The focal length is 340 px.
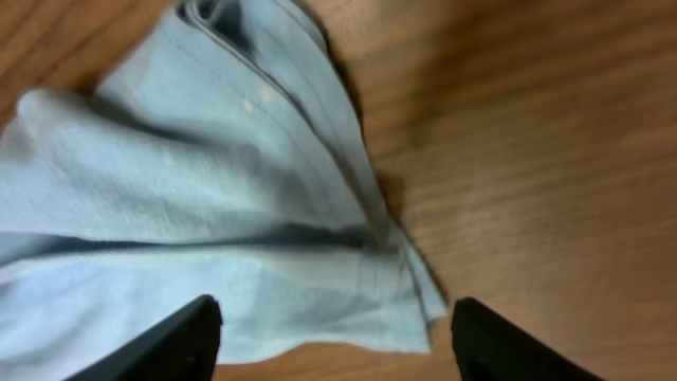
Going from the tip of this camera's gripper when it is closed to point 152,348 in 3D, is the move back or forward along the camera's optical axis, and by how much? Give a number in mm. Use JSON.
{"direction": "back", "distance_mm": 32}

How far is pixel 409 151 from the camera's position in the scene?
0.131 m

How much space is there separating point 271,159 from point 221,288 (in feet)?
0.266

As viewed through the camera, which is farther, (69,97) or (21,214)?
(21,214)

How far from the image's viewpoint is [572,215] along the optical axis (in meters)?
0.131

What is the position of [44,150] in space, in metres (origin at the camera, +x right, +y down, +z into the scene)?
(-0.130, -0.017, 0.152)

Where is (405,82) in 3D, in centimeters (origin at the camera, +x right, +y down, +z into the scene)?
(2.4, -3.7, 11.8)

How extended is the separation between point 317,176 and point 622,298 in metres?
0.141

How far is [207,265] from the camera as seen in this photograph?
0.552 feet

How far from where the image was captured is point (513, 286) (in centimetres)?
15.4

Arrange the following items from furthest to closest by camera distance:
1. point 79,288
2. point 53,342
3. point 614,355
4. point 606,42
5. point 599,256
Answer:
point 53,342 → point 79,288 → point 614,355 → point 599,256 → point 606,42

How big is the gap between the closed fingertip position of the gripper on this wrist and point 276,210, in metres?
0.057

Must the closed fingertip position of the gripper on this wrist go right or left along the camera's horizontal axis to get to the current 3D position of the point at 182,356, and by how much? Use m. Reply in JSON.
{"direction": "left", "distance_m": 0.033}

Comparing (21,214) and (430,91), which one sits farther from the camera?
(21,214)

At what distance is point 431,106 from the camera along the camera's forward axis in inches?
4.76

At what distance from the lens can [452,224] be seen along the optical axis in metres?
0.144

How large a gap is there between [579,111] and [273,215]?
11.6 cm

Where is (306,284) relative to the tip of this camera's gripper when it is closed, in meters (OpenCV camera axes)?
(-0.013, 0.008, 0.062)

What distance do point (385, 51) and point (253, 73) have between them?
0.150 ft

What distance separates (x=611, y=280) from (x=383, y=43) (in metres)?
0.135

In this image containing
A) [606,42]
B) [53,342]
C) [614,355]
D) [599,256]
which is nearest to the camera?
[606,42]

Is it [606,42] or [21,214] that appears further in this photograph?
[21,214]

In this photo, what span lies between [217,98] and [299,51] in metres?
0.035

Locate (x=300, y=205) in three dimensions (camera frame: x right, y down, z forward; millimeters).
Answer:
(-14, 7, 138)

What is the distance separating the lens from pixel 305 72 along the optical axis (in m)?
0.118

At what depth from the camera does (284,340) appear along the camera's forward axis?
18.4 cm

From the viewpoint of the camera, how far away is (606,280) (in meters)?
0.143
